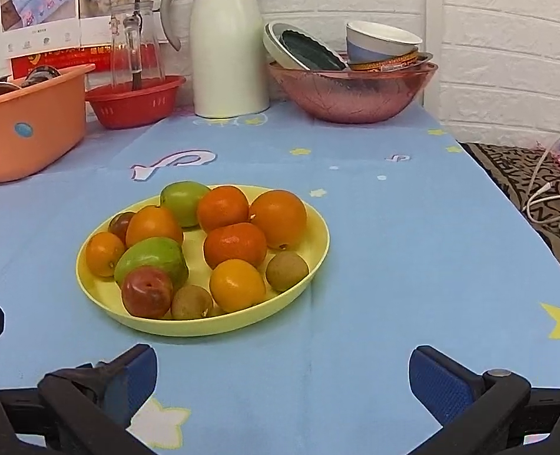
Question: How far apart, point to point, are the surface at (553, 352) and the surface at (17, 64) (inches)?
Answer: 40

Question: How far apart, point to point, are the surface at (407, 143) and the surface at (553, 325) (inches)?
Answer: 14

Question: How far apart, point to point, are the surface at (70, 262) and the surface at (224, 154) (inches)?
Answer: 10

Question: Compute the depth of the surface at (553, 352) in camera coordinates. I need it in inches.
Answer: 8

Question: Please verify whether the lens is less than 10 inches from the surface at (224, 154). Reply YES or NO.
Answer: NO

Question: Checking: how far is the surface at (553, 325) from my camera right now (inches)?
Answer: 9

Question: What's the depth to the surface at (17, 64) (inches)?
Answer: 31

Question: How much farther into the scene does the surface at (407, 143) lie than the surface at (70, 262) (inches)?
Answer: 9

